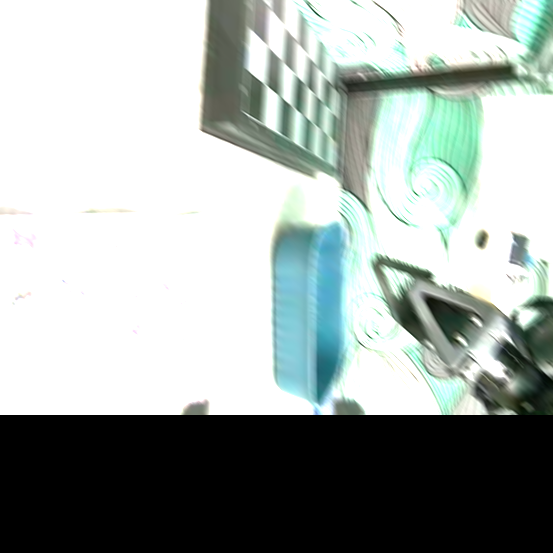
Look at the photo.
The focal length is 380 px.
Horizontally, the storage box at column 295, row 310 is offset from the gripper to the right.
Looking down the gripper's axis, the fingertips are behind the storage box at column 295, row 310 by 0.326 m.
